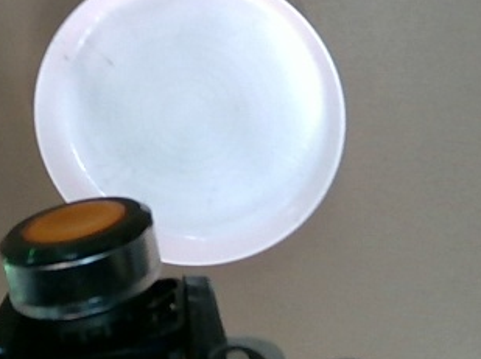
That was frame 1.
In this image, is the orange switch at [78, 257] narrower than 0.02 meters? no
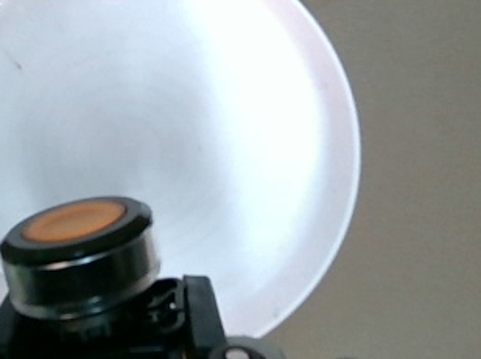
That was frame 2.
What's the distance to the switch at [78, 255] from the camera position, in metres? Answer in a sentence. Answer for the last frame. Looking through the camera, the switch at [78, 255] is about 0.125 meters away.
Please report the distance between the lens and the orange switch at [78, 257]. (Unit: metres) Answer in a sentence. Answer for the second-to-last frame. The camera is separated from the orange switch at [78, 257] by 0.125 meters.
